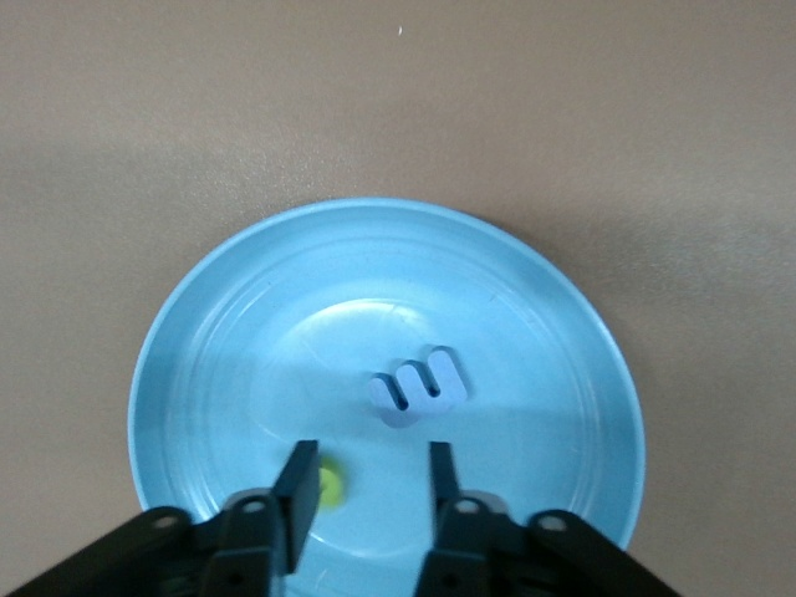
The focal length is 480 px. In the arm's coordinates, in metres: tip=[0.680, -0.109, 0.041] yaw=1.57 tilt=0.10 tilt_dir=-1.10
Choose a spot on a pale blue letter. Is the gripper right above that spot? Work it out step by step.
Pale blue letter: at (419, 387)
Where the gripper would land: (385, 440)
Gap right in the image ≈ 0.015 m
Gap up in the image ≈ 0.025 m
Image right, in the arm's axes = (cos(yaw), sin(yaw)) = (cos(1.57), sin(1.57)) = (0.001, 1.000)
Image up, in the arm's axes = (-sin(yaw), cos(yaw)) = (-1.000, 0.001)
Move = gap right · image right + gap up · image up = 0.015 · (0.001, 1.000) + 0.025 · (-1.000, 0.001) = (-0.025, 0.015) m
Goal = tip + move = (0.680, -0.109) + (-0.025, 0.015) = (0.655, -0.094) m
Length of the move = √((-0.025)² + 0.015²) = 0.029 m
Lined up (within 0.02 m)? 0.029 ≥ 0.02, so no
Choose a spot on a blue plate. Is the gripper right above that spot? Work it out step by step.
Blue plate: at (225, 374)
Where the gripper would land: (385, 440)
Gap right in the image ≈ -0.065 m
Gap up in the image ≈ 0.029 m
Image right, in the arm's axes = (cos(yaw), sin(yaw)) = (cos(1.57), sin(1.57)) = (0.001, 1.000)
Image up, in the arm's axes = (-sin(yaw), cos(yaw)) = (-1.000, 0.001)
Move = gap right · image right + gap up · image up = -0.065 · (0.001, 1.000) + 0.029 · (-1.000, 0.001) = (-0.029, -0.065) m
Goal = tip + move = (0.680, -0.109) + (-0.029, -0.065) = (0.651, -0.174) m
Length of the move = √((-0.029)² + (-0.065)²) = 0.071 m
Lined up (within 0.02 m)? 0.071 ≥ 0.02, so no
